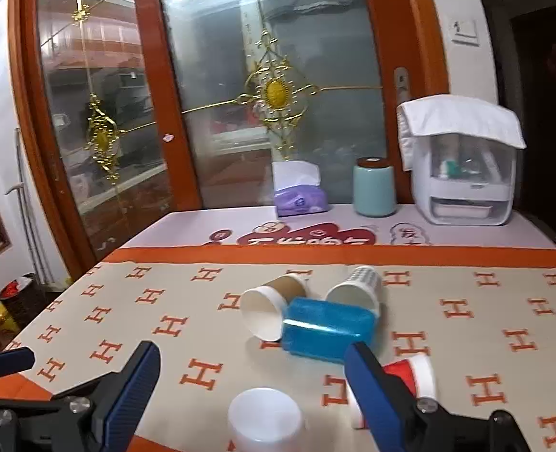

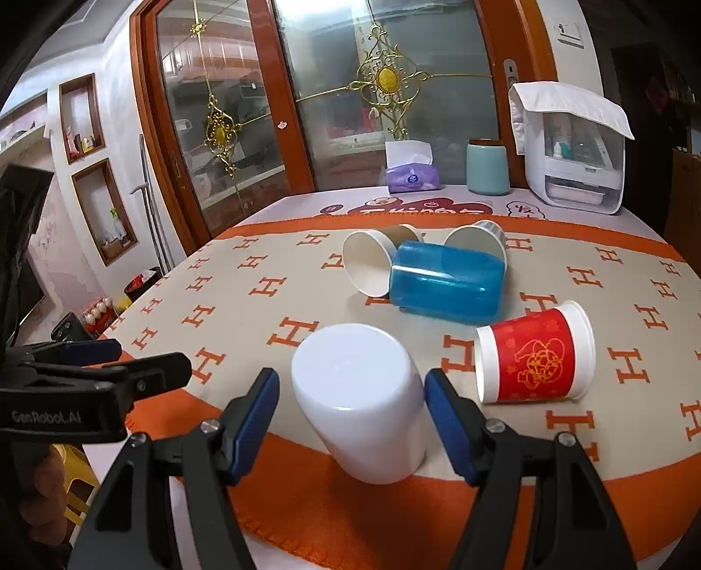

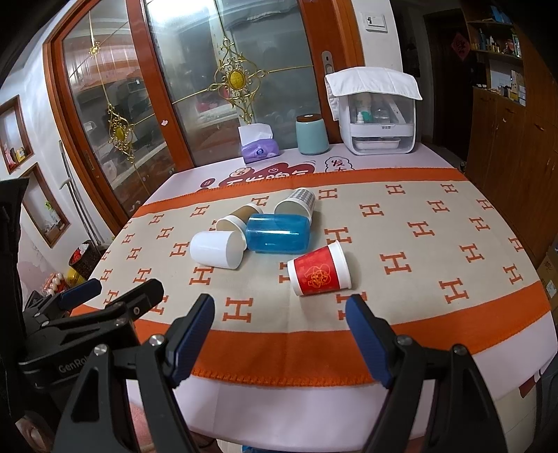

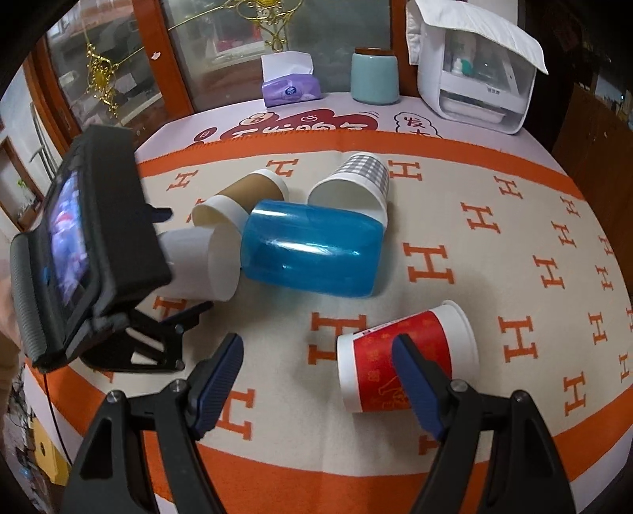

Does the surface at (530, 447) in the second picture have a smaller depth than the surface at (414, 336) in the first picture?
Yep.

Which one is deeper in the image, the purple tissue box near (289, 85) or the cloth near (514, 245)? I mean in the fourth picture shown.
purple tissue box

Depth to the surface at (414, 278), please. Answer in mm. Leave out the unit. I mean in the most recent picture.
205

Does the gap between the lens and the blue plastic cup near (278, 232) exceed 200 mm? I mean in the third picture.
Yep.

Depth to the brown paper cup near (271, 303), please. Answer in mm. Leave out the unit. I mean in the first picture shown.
350

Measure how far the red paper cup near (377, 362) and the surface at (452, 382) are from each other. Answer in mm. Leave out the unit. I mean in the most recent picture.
50

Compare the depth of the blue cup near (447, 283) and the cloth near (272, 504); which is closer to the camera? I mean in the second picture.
cloth

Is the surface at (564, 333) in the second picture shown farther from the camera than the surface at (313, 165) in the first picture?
Nope.

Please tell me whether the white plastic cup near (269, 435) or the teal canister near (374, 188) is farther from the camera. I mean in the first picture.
teal canister

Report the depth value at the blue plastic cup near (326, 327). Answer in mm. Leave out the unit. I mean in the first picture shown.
305

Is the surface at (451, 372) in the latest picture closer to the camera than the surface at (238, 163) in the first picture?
Yep.

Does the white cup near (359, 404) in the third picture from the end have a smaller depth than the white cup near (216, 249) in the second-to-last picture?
Yep.

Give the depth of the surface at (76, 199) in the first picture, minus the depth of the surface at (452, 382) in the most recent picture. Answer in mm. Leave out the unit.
1047

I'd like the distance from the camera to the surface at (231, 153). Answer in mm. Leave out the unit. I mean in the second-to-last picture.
856

